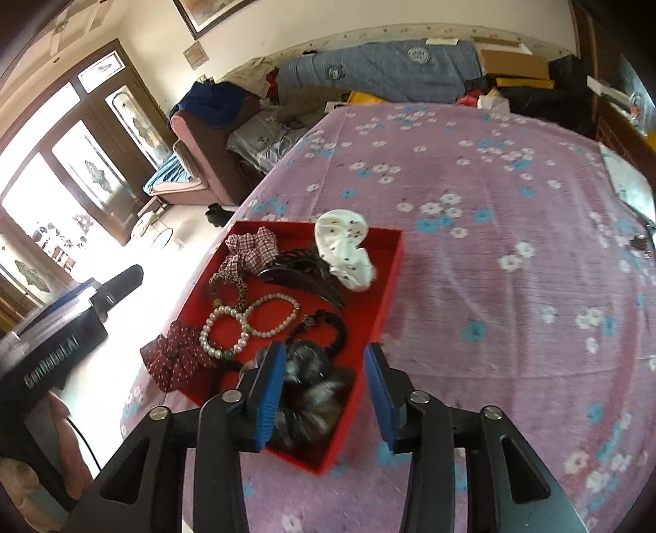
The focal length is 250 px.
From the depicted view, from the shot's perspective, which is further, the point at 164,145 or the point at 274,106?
the point at 164,145

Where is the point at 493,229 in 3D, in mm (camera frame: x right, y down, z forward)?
(202, -64, 248)

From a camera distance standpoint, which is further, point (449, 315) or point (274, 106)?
point (274, 106)

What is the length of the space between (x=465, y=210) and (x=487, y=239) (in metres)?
0.05

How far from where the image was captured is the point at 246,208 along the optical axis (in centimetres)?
40.3

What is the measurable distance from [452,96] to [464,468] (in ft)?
5.15

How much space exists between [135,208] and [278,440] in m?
3.66

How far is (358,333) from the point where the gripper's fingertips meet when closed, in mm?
109

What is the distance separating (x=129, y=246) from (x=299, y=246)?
127.10 inches

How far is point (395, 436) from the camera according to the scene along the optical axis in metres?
0.06

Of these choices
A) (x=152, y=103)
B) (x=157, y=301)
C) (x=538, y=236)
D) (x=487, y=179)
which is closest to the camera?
(x=538, y=236)

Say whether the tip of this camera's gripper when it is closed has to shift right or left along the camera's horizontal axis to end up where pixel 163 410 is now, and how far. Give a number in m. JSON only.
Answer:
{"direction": "left", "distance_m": 0.054}

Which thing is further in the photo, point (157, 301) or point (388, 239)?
point (157, 301)

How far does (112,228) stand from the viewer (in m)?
2.36

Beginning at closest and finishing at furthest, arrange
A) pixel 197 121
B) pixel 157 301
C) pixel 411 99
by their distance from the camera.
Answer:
pixel 411 99 → pixel 197 121 → pixel 157 301

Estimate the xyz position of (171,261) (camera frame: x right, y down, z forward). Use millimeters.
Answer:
(-1288, -179, 1846)

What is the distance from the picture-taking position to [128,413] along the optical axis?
9.82 inches

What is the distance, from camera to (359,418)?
0.19 meters

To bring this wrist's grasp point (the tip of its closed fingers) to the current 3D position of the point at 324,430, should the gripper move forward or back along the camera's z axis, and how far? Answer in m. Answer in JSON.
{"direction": "forward", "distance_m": 0.040}

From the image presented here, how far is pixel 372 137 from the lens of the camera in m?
0.43

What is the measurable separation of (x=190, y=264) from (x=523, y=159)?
1965 millimetres

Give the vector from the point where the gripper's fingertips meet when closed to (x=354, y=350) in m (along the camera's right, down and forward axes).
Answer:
(0.027, 0.026, 0.095)

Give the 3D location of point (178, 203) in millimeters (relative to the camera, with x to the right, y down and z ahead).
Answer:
(-1603, -871, 2346)

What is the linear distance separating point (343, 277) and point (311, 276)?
0.04 metres

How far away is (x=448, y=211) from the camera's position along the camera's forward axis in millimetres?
282

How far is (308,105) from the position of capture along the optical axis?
4.509 feet

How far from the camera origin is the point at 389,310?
9.41 inches
